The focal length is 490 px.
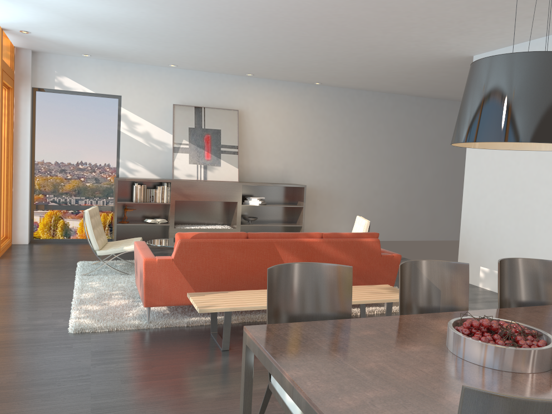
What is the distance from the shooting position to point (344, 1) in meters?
4.89

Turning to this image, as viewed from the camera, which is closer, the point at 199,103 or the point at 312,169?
the point at 199,103

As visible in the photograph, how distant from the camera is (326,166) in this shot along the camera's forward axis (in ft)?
33.0

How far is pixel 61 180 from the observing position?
331 inches

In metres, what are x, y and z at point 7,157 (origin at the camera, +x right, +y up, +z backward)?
(-4.22, 0.78, -7.74)

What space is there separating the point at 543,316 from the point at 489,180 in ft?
13.5

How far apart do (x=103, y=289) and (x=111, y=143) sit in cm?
391

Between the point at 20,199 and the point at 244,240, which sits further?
the point at 20,199

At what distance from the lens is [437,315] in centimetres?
267

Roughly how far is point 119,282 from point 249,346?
12.7 ft

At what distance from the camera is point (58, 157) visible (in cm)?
836

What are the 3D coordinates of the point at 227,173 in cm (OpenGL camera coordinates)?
(-88, 61, -898)

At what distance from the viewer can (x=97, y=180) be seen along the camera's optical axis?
861cm

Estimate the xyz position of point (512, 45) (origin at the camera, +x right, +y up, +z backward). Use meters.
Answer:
(2.97, 2.03, -6.19)

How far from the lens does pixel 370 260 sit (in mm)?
4982

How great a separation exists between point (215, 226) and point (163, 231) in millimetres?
980

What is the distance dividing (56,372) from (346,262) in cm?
273

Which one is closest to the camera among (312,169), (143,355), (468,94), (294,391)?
(294,391)

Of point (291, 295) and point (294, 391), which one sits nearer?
point (294, 391)

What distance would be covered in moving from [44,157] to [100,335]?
17.1 ft

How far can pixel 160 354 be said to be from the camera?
377cm

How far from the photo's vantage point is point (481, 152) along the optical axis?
21.9 feet

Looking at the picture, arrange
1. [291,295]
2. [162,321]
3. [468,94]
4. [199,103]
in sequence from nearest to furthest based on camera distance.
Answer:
[468,94], [291,295], [162,321], [199,103]
